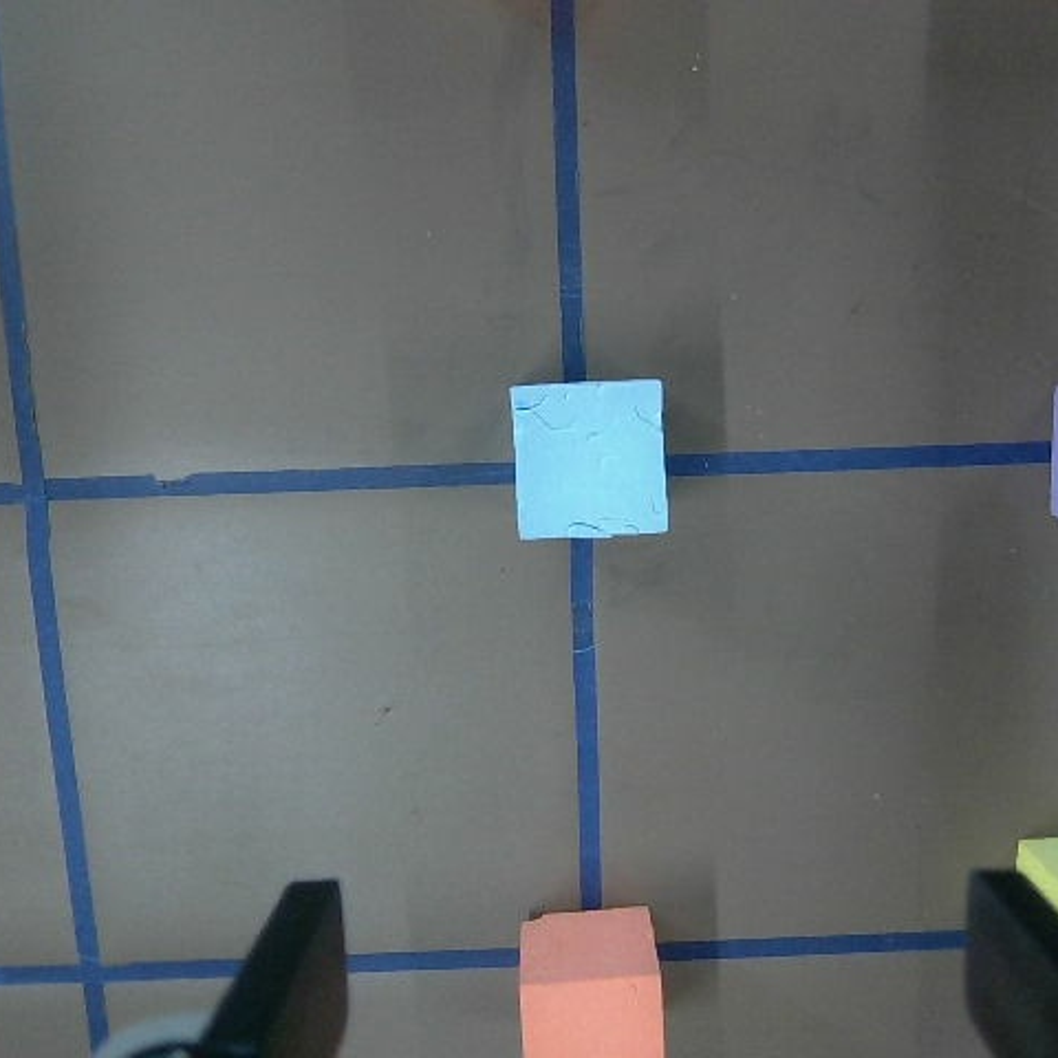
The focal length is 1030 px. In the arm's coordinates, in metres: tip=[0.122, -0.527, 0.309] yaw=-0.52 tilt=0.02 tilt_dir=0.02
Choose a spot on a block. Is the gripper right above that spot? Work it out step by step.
Block: pixel (591, 452)
Where the gripper would land: (592, 585)
Gap right in the picture: about -0.001 m
Gap up in the picture: about 0.063 m
Picture right, in the arm's axes = (cos(yaw), sin(yaw)) = (cos(-0.52), sin(-0.52)) = (0.868, -0.497)
Picture up, in the arm's axes = (-sin(yaw), cos(yaw)) = (0.497, 0.868)
Move = gap right * picture right + gap up * picture up = -0.001 * (0.868, -0.497) + 0.063 * (0.497, 0.868) = (0.030, 0.055) m
Goal = tip + move = (0.122, -0.527) + (0.030, 0.055) = (0.152, -0.472) m
Distance to move = sqrt(0.030^2 + 0.055^2) = 0.063 m
Lined up (within 0.02 m)? 0.063 >= 0.02, so no
